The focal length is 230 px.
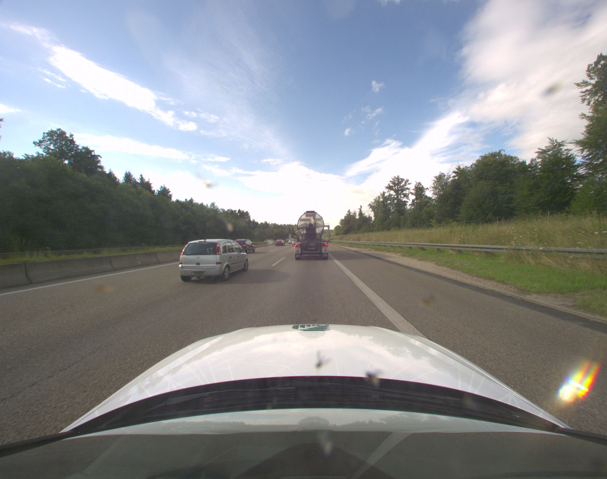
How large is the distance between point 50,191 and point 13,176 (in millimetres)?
6731

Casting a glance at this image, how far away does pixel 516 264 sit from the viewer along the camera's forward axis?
8.43 m

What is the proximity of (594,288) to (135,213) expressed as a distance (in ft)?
168

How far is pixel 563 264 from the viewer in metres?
7.27

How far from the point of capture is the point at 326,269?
11376mm

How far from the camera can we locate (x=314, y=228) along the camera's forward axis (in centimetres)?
1657

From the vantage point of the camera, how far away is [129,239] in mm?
39906

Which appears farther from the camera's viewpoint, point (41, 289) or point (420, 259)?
point (420, 259)

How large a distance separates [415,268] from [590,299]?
21.0 ft

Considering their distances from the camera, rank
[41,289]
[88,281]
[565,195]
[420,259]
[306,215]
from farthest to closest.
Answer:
1. [565,195]
2. [306,215]
3. [420,259]
4. [88,281]
5. [41,289]

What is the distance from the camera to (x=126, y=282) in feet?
28.3

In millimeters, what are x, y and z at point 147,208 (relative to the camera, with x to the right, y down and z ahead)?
(-30131, -5429, 42652)

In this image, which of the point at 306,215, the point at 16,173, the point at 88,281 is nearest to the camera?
the point at 88,281

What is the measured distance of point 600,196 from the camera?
24.2 meters

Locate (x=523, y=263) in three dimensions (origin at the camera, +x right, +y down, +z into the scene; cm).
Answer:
(806, 94, 848)

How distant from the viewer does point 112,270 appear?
12092 millimetres

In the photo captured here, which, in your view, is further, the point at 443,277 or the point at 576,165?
the point at 576,165

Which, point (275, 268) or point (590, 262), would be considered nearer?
point (590, 262)

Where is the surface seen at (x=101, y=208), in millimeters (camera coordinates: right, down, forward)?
(-30793, -4401, 33936)

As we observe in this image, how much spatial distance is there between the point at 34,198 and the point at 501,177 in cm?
7380

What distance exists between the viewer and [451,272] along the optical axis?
29.8 feet

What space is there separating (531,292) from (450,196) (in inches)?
2392

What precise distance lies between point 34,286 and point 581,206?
150 feet
